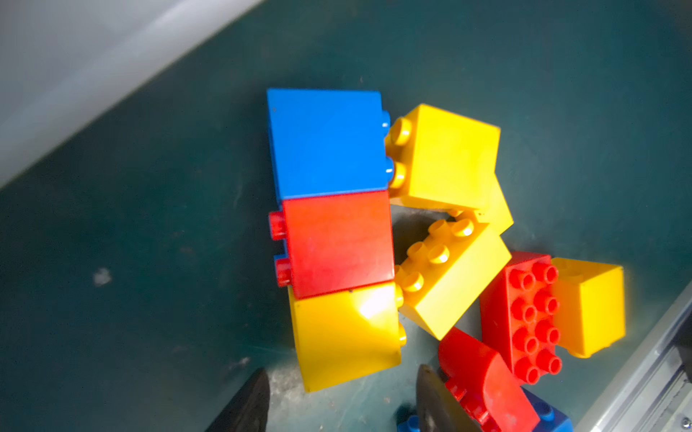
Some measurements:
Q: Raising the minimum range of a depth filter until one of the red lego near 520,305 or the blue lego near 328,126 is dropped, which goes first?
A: The blue lego.
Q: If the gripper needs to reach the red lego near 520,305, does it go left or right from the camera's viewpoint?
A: Right.
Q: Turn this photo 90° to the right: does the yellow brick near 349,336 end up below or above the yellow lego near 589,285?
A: Above.
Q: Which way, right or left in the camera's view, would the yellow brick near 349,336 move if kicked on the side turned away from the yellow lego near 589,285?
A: Right.
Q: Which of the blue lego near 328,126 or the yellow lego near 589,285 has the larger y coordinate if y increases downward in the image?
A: The yellow lego.
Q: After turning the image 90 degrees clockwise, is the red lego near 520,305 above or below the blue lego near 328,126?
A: Below.
